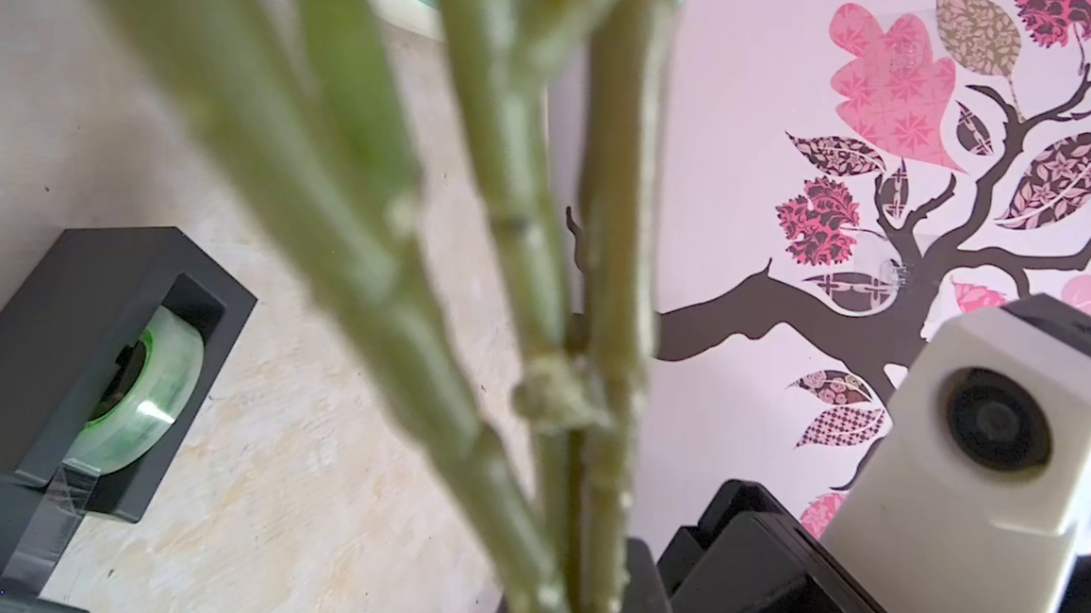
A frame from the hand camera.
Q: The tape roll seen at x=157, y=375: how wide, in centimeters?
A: 2.1
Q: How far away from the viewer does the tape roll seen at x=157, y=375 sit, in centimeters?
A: 19.2
